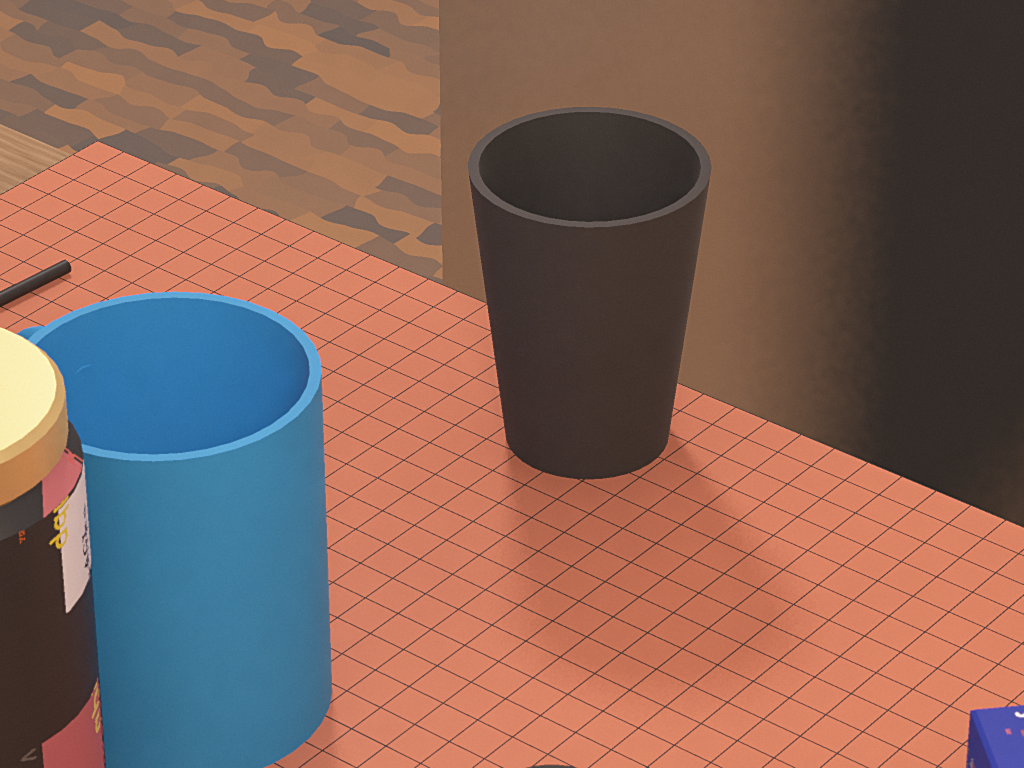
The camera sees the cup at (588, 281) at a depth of 1112 millimetres.
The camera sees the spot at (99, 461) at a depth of 987 millimetres.
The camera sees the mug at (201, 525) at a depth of 997 millimetres.
